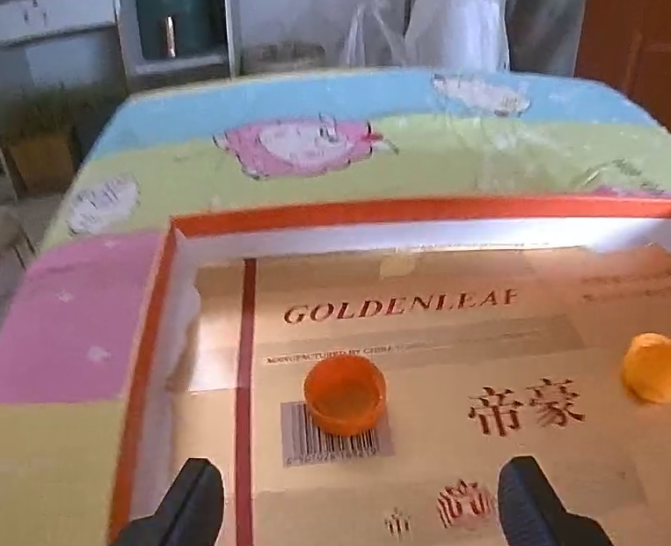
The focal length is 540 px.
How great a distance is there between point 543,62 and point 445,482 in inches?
60.44

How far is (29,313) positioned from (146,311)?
0.099 metres

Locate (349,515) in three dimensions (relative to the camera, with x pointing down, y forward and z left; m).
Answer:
(0.082, 0.170, -0.004)

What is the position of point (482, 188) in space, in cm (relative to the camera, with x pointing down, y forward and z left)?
(-5.6, 34.4, -9.6)

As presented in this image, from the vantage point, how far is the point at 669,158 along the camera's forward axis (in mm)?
407

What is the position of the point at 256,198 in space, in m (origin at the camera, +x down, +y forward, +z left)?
(-0.047, 0.337, 0.050)

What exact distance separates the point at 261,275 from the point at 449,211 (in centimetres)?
10.1

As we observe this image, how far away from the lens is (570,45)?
1339mm

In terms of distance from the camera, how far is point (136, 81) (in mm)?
1547

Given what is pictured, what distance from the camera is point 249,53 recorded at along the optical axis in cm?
178.8

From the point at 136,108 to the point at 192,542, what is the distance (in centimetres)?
48.2

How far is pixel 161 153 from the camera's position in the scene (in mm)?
400

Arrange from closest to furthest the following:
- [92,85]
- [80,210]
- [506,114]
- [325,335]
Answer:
1. [325,335]
2. [80,210]
3. [506,114]
4. [92,85]

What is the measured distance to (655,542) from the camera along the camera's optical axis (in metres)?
0.153

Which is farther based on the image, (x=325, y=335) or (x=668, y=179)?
(x=668, y=179)

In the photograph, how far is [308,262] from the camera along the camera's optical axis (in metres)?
0.277

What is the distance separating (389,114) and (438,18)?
1.072 meters

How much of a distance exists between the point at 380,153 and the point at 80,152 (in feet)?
5.098

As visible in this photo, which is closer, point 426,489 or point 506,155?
point 426,489

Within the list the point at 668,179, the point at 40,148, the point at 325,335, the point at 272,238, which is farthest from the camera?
the point at 40,148

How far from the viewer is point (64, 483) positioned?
0.178 m

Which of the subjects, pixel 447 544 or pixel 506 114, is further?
pixel 506 114

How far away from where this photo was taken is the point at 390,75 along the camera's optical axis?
0.523 metres
